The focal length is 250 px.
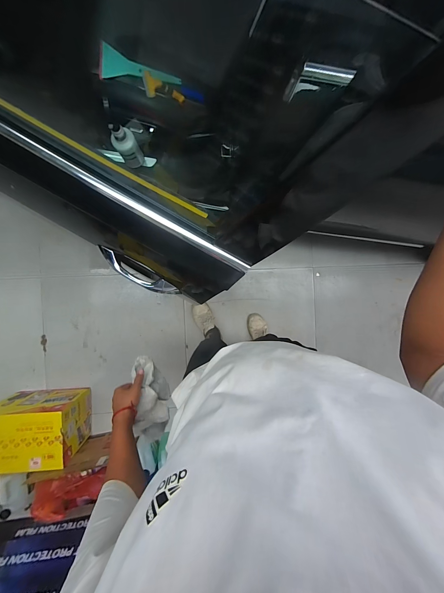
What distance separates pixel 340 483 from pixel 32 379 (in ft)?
5.658

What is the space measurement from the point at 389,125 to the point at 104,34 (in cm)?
104.3

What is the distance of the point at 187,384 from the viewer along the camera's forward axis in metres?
0.541

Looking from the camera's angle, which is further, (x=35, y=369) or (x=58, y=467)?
(x=35, y=369)

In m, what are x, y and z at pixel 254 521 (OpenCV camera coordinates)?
(0.024, 0.163, 0.183)

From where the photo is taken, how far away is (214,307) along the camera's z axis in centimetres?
147.6

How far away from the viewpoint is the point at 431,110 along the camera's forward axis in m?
0.396

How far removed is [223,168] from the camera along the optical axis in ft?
2.824

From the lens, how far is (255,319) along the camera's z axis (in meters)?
1.452

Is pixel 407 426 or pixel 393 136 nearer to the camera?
pixel 407 426

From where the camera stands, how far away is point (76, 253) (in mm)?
1415

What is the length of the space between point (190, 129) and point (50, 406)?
4.639 ft

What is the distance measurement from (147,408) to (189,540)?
54.0 centimetres

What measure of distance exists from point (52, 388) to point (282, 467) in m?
1.610

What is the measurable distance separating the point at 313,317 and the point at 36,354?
1616 millimetres

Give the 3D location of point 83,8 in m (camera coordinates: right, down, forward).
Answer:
(-0.452, -0.935, 0.822)

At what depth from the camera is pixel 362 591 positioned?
0.467ft

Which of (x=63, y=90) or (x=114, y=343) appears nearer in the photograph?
(x=63, y=90)

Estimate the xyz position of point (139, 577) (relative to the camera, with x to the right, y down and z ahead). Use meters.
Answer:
(-0.063, 0.215, 0.194)

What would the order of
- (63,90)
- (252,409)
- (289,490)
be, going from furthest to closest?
(63,90) → (252,409) → (289,490)

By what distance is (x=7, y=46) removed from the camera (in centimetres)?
72.8

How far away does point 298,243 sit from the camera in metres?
1.480

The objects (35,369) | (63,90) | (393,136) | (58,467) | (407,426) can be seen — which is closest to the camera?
(407,426)
